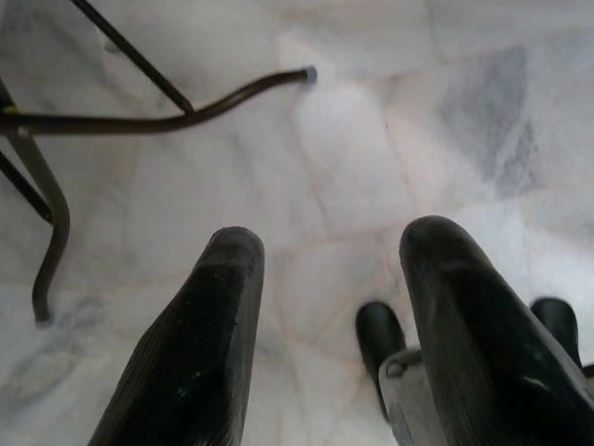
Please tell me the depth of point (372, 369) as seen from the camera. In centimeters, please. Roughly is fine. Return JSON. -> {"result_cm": 61}
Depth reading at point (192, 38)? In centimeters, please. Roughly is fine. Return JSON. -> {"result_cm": 74}
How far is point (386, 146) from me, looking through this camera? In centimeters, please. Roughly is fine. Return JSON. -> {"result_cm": 66}
